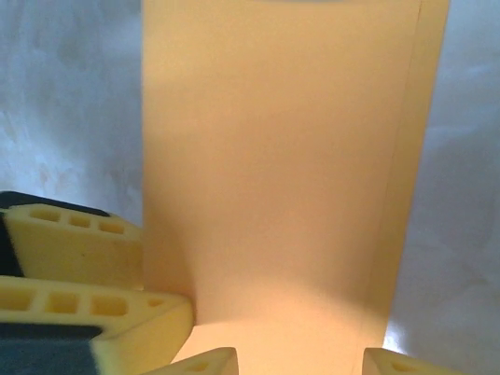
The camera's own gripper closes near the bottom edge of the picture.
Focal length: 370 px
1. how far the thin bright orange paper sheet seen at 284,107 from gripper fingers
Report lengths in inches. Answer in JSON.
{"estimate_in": 2.9}
